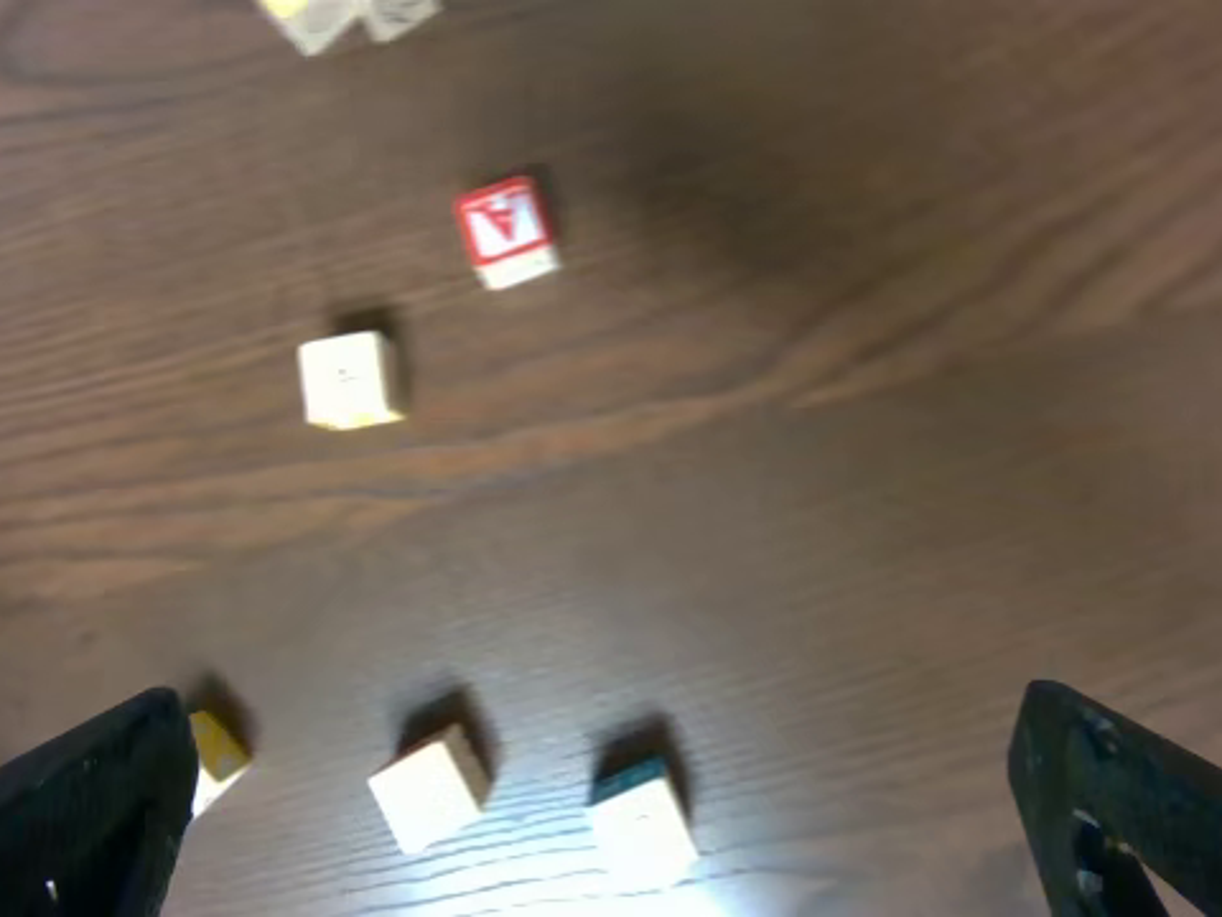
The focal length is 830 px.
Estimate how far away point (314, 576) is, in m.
0.34
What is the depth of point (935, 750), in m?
0.31
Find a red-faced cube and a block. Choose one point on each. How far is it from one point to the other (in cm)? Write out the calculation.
Red-faced cube: at (510, 255), depth ≈ 31.2 cm
Block: at (431, 788), depth ≈ 29.5 cm
Difference across the image ≈ 19.6 cm
Depth difference = 31.2 − 29.5 = 1.7 cm
Straight-line distance = √(difference across the image² + depth difference²) = √(19.6² + 1.7²) = 19.7 cm
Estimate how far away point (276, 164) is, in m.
0.35
